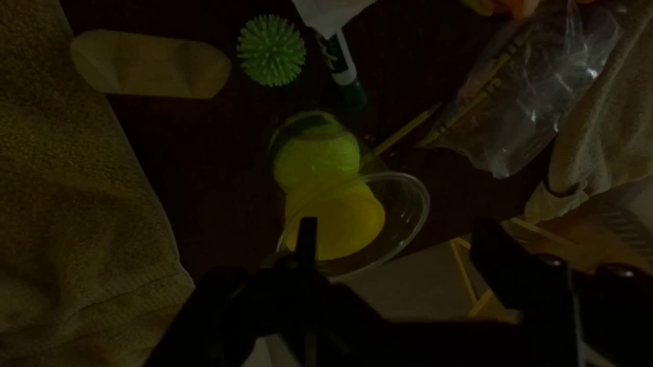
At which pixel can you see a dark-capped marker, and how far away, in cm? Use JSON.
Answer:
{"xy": [343, 69], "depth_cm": 24.0}

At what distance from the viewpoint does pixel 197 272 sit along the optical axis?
0.361 meters

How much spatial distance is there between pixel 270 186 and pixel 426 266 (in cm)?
139.0

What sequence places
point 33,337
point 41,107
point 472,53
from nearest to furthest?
point 41,107 < point 472,53 < point 33,337

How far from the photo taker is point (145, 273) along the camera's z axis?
32.3 centimetres

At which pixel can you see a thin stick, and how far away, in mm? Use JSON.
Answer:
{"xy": [405, 130], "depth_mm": 324}

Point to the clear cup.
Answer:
(424, 203)

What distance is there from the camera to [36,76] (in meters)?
0.189

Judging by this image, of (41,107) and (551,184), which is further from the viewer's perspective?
(551,184)

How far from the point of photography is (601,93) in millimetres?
360

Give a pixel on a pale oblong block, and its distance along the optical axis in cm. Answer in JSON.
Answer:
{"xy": [150, 64], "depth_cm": 19.8}

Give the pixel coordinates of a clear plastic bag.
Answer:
(520, 112)

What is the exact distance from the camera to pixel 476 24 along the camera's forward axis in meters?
0.275

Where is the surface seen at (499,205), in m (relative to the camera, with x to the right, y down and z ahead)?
(0.228, 0.026, 0.500)

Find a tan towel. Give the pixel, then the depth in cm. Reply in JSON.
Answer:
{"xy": [76, 203], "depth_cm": 24.6}

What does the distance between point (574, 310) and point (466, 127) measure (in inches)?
10.84

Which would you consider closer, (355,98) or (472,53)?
(355,98)

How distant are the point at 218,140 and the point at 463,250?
1332mm

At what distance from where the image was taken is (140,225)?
0.282 metres

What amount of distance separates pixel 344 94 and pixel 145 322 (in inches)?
11.76

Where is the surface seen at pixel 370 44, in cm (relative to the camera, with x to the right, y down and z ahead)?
(2.8, -9.7, 25.4)

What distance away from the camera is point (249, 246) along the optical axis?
36.1 centimetres

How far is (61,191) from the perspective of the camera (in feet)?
0.775
